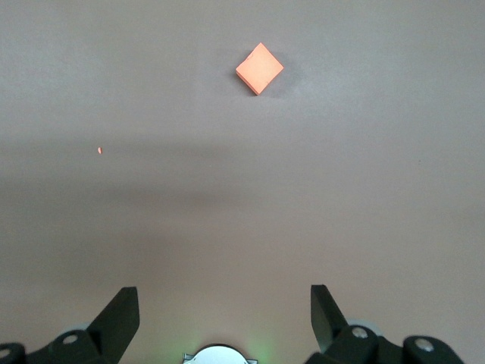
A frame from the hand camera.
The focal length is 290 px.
Measure the gap from the fingertips to the orange block seen at (259, 68).
442 mm

